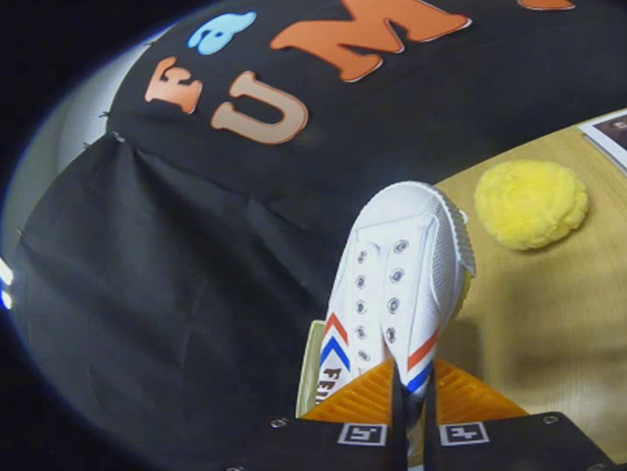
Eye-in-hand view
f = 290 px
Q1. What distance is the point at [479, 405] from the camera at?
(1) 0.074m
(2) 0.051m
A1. (1) 0.074m

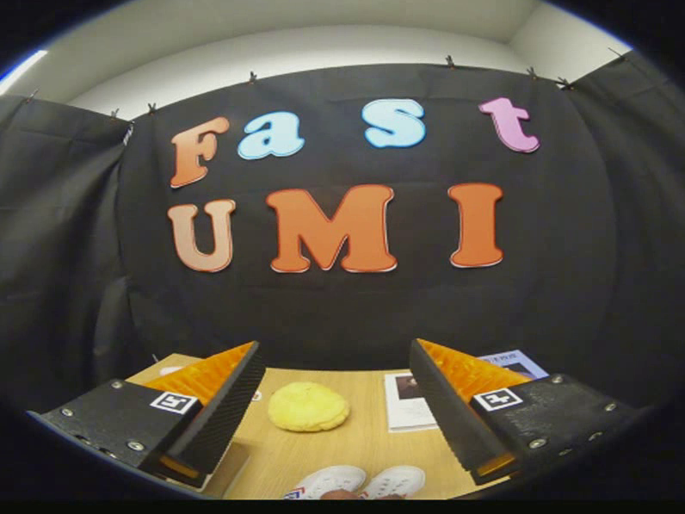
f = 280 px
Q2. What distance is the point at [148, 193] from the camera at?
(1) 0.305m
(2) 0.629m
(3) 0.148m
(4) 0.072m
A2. (2) 0.629m

